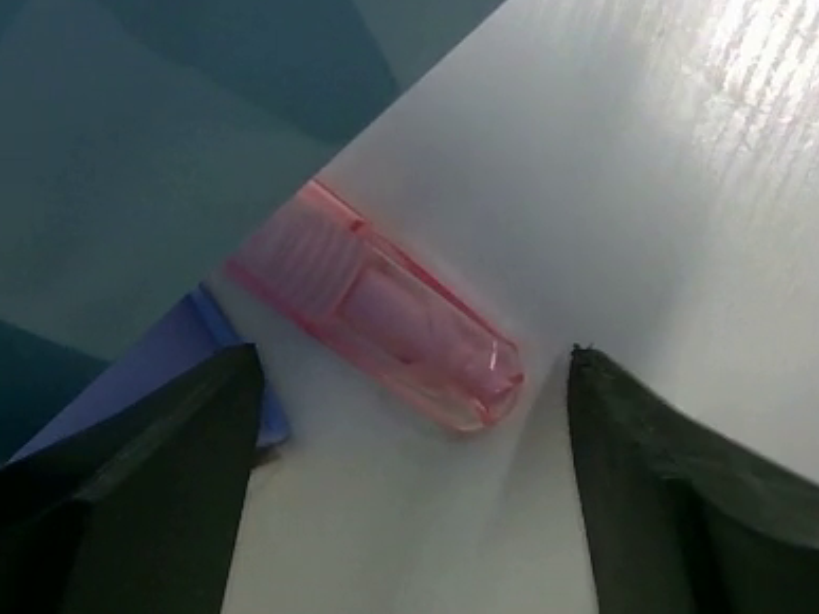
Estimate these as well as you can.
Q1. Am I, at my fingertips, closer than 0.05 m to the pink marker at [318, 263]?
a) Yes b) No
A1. a

